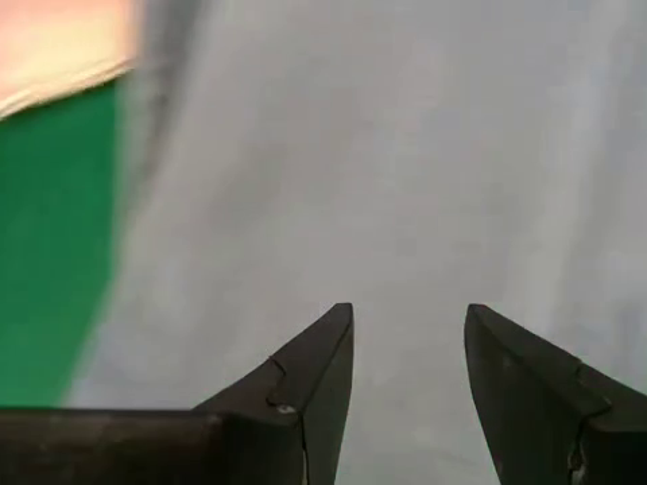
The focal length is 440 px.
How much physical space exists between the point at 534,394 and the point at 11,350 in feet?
0.71

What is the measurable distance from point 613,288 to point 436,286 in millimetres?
73

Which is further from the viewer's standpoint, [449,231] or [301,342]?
[449,231]

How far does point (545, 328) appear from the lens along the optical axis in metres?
0.17

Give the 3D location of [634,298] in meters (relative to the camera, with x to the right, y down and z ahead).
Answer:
(0.126, 0.023, 0.167)

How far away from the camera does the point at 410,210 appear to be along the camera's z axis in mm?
184

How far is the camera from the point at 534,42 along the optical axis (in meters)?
0.19

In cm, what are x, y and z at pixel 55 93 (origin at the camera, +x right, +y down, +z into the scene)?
(-12.6, -7.1, 21.5)

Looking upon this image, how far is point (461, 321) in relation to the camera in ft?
0.57

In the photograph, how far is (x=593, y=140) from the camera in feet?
0.59

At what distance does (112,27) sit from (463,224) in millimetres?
190

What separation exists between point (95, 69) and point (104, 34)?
0.02 m

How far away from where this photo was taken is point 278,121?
20.0 centimetres

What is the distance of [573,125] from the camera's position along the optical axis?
0.18m

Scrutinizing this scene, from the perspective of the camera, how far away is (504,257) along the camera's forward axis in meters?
0.18

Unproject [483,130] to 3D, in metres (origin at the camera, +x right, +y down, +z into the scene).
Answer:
(0.070, -0.049, 0.186)

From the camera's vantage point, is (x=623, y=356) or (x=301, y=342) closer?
(x=301, y=342)

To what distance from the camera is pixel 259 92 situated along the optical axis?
203 millimetres

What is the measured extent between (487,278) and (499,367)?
10.3cm

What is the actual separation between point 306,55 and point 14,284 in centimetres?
16.7
